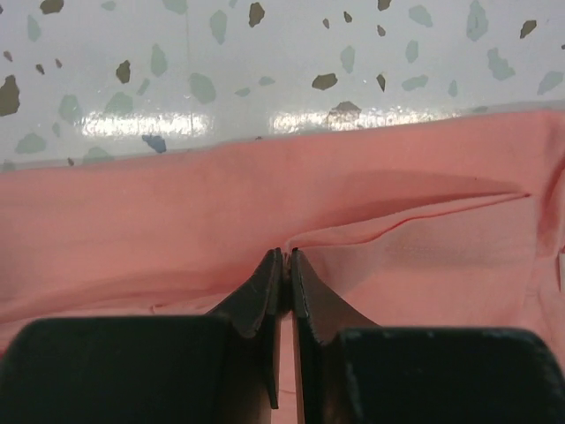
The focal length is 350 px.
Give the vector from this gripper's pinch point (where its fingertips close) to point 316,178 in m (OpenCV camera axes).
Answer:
(0.016, -0.039, 0.046)

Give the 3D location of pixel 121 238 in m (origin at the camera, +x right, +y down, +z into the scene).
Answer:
(-0.100, 0.012, 0.205)

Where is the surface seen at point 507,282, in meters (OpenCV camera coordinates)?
(0.128, 0.038, 0.202)

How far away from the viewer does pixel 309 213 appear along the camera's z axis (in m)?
0.197

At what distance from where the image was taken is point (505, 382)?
3.0 centimetres

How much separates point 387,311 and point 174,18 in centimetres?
20.7

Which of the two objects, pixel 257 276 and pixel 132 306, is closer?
pixel 257 276

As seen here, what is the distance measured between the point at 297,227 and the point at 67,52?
0.544ft

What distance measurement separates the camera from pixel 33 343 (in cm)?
3.3

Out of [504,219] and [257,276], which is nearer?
[257,276]

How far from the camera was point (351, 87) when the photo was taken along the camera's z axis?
0.194m

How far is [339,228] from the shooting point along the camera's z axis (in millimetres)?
195

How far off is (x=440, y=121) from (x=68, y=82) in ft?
0.703

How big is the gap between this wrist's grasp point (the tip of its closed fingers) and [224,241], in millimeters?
62

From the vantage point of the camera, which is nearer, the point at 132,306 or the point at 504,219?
the point at 504,219

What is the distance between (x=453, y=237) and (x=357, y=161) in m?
0.069

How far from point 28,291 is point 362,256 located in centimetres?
21.0

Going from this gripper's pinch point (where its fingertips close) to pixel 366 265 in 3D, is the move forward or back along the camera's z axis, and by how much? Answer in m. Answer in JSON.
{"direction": "forward", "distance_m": 0.049}

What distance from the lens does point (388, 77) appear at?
19.2cm

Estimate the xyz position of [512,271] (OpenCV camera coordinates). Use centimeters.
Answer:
(13.0, 3.2, 20.1)

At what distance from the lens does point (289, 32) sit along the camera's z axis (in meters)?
0.189

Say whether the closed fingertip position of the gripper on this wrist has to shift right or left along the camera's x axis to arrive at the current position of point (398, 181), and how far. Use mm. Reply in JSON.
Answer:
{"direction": "right", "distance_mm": 62}

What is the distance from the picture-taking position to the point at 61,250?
0.692ft

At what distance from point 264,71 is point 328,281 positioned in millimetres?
124

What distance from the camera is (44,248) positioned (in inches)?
8.34
